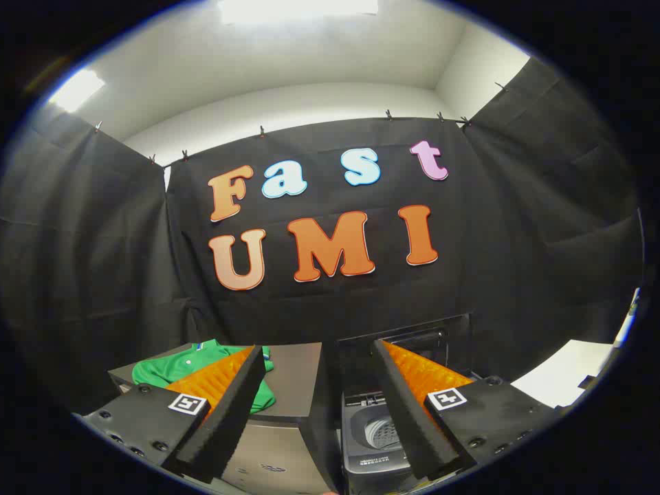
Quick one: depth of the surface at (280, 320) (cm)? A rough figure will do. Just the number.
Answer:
108
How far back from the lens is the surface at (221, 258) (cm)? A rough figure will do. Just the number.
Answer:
114
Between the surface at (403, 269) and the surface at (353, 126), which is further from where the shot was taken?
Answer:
surface at (353, 126)
